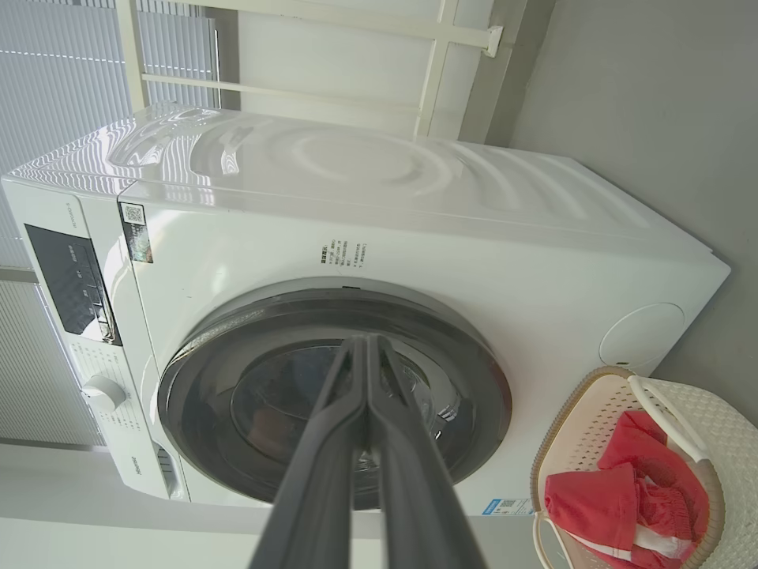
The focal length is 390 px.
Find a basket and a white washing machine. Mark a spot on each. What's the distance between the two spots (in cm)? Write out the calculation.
Basket: pixel (749, 479), depth ≈ 33.0 cm
White washing machine: pixel (244, 235), depth ≈ 40.5 cm
Gap in the image plane ≈ 52.2 cm
Depth gap = 40.5 − 33.0 = 7.5 cm
Total distance = √(gap in the image plane² + depth gap²) = √(52.2² + 7.5²) = 52.7 cm
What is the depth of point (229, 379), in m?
0.460
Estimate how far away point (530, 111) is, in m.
1.022
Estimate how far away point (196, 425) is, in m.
0.491
